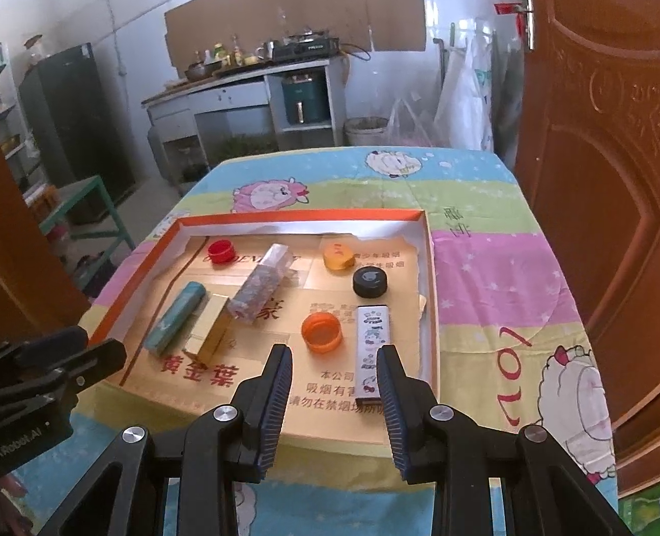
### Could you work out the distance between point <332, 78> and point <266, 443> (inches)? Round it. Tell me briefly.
Just about 65 inches.

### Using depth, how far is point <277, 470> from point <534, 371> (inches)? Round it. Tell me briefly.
Approximately 8 inches.

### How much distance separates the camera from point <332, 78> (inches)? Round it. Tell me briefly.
Estimated at 55 inches.

